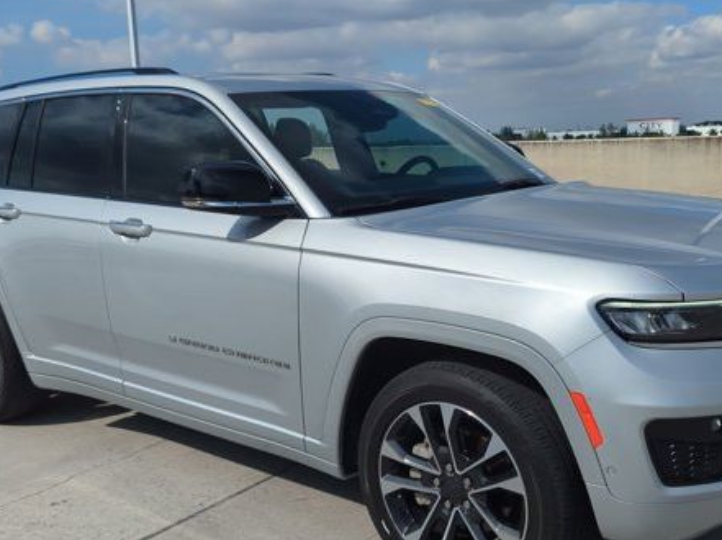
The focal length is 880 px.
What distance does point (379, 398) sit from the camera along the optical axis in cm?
309

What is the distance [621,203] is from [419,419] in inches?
50.1

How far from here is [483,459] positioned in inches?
111

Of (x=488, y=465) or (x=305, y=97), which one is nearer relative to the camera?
(x=488, y=465)

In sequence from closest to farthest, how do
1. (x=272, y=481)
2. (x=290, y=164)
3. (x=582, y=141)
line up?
(x=290, y=164) < (x=272, y=481) < (x=582, y=141)

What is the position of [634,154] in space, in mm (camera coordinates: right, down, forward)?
(3571, -1506, 11451)

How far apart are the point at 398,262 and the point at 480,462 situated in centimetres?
72

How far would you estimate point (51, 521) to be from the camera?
12.5ft

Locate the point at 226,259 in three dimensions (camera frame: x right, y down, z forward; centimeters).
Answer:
(-53, -4, 349)

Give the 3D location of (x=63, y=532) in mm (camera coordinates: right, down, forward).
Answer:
(-1251, 1104, 3692)

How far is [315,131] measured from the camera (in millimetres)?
3740

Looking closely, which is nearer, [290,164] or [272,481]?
[290,164]

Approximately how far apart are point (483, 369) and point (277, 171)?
1.17m

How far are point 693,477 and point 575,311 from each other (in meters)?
0.60

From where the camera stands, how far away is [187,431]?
4.79 metres

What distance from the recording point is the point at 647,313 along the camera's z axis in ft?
8.18

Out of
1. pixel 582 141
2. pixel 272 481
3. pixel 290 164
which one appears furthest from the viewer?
pixel 582 141

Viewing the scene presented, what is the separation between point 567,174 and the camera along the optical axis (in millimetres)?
12326

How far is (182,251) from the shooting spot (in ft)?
12.0

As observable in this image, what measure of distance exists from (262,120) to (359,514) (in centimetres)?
170

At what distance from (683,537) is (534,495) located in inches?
18.2

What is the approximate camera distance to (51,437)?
4818mm

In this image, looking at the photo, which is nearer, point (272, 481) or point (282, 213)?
point (282, 213)
